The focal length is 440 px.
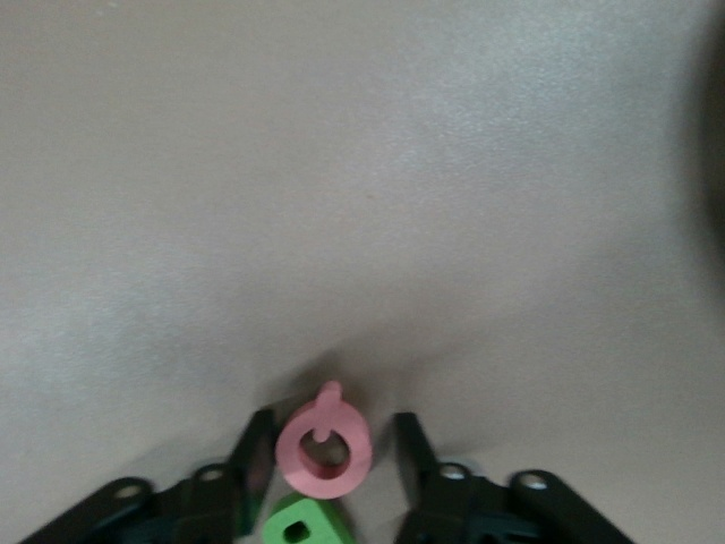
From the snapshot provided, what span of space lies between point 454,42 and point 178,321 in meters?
0.132

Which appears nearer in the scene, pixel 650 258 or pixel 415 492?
pixel 415 492

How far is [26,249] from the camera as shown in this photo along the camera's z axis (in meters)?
0.154

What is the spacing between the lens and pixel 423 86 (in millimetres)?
142

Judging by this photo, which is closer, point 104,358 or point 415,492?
point 415,492

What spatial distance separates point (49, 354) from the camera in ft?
0.515

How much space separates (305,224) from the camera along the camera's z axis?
14.8cm

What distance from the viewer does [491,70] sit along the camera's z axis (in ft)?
0.462

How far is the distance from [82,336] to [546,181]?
170mm

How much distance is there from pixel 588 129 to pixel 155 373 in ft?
0.556

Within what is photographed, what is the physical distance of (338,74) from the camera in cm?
14.3

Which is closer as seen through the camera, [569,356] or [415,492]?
[415,492]

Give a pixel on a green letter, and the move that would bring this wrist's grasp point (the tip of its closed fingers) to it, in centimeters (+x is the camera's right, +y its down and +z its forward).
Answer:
[307, 523], offset (-1.0, 2.8, -1.0)

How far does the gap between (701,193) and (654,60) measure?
0.045m

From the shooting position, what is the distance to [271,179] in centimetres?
14.7

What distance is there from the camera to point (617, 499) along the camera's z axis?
0.504 ft

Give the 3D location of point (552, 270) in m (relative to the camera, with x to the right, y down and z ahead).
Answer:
(0.063, -0.001, 0.146)

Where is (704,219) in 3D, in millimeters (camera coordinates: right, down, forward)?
(110, -18, 141)
